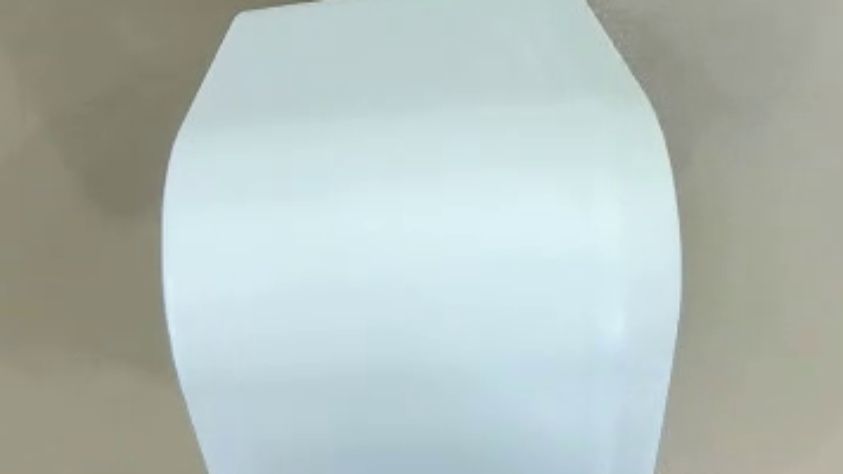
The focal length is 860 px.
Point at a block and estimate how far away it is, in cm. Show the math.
Position in the image: (425, 290)
Opposite edges: (179, 375), (675, 339)
Span in the image = √((675 − 179)² + (375 − 339)²) = 497 px
Actual span ≈ 4.6 cm
Distance from the camera = focal length × actual span / span in the image = 860 × 4.6 / 497 = 8.0 cm
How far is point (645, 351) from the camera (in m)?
0.075
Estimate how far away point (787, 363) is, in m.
0.175
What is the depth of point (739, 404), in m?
0.180
